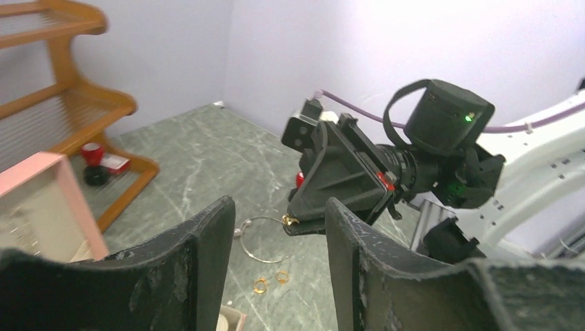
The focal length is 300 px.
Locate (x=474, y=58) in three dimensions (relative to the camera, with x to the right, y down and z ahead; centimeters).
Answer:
(38.2, -22.7, 61.7)

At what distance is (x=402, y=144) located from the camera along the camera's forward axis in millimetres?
316

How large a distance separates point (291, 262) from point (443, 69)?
527mm

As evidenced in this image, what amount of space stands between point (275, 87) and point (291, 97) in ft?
0.20

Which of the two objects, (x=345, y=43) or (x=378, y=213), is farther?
(x=345, y=43)

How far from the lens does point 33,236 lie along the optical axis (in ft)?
0.91

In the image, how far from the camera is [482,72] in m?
0.62

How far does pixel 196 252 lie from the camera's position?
89 millimetres

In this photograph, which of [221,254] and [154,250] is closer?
[154,250]

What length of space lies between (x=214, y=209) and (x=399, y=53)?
2.265 ft

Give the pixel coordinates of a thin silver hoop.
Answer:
(261, 239)

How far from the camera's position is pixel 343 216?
113mm

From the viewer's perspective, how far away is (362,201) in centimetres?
23.6

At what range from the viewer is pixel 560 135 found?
0.34 meters

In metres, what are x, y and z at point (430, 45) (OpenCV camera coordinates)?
(0.305, -0.266, 0.648)

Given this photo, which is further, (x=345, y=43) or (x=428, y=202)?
(x=428, y=202)

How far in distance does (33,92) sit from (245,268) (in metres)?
0.47

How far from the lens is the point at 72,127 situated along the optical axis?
0.57 metres
